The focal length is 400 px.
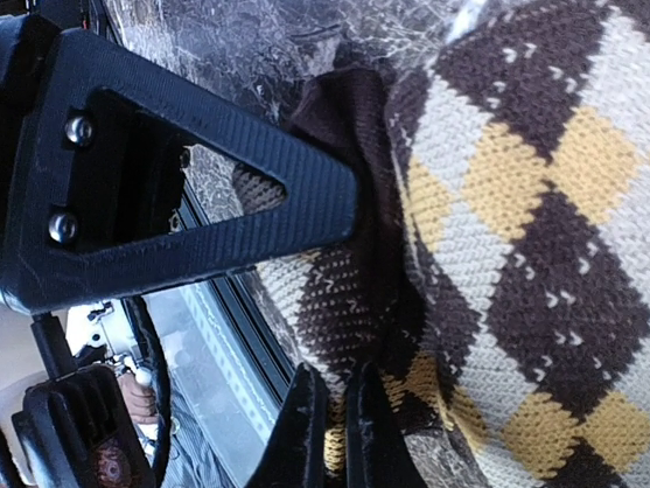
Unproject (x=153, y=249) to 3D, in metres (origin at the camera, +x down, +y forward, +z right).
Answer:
(0.001, 0.077, -0.035)

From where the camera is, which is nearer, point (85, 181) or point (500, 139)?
point (500, 139)

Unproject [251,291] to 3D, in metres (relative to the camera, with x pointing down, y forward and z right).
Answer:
(0.023, 0.190, -0.036)

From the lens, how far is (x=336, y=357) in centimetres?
7.8

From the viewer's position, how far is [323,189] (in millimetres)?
79

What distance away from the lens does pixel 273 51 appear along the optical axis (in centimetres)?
11.4

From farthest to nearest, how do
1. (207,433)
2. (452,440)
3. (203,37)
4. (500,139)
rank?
(207,433) → (203,37) → (452,440) → (500,139)

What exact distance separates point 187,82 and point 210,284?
184 millimetres

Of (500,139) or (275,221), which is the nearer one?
(500,139)

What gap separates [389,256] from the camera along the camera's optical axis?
0.084 meters

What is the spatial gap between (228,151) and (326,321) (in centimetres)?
4.0

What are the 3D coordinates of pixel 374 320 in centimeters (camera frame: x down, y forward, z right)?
(1.6, 8.2, 1.0)

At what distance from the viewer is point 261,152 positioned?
7.9cm

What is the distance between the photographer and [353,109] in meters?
0.082

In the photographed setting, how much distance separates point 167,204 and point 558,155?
0.333 feet

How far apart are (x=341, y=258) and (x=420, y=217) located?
0.018 meters

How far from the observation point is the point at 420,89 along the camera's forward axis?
67 millimetres

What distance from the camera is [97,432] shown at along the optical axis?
0.321 feet

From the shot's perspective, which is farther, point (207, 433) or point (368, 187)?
point (207, 433)

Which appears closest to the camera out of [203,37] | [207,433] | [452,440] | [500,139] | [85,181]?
[500,139]

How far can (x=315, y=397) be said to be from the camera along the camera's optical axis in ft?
0.213

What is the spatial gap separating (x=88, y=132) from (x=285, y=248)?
2.00 inches
